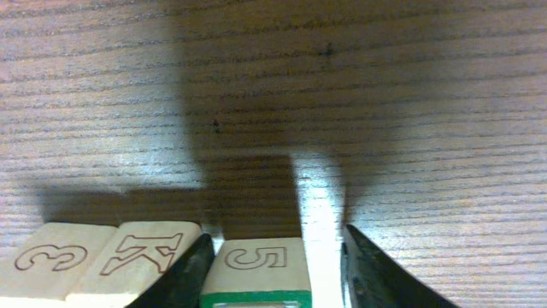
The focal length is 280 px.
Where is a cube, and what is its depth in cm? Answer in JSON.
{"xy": [257, 277], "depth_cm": 8.0}
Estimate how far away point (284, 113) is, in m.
0.08
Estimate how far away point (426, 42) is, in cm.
7.2
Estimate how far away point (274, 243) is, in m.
0.10
